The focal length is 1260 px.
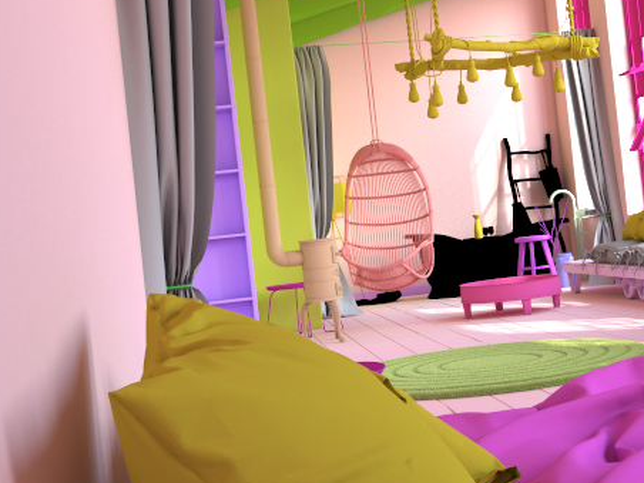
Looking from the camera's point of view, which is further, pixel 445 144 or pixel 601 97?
pixel 445 144

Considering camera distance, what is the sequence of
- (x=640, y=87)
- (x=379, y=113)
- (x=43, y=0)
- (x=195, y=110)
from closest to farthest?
(x=43, y=0), (x=195, y=110), (x=640, y=87), (x=379, y=113)

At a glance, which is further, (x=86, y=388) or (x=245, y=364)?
(x=86, y=388)

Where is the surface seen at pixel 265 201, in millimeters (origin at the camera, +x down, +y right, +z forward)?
(-317, -437, 10103)

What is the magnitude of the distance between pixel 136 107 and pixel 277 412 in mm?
3235

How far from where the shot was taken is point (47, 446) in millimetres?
1813

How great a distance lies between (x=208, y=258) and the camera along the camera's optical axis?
376 inches

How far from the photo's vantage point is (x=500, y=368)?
22.2 ft

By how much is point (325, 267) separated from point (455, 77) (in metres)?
5.60

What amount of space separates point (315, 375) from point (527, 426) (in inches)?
45.6

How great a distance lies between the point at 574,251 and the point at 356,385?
44.2 ft

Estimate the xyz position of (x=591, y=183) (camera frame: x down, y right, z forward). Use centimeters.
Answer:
(-62, 288, 1326)

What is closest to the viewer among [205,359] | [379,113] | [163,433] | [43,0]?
[163,433]

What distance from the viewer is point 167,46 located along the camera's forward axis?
473cm

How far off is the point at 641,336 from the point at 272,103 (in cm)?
478

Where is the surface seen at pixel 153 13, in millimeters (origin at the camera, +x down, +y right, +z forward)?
(-841, -617, 4742)

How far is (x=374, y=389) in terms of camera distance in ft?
6.17

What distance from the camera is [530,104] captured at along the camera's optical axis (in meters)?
15.1

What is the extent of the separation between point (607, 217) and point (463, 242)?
5.18 feet

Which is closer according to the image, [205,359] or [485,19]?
[205,359]

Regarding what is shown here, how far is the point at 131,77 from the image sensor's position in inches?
186

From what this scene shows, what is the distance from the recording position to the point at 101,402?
263cm

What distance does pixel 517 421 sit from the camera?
2805 mm
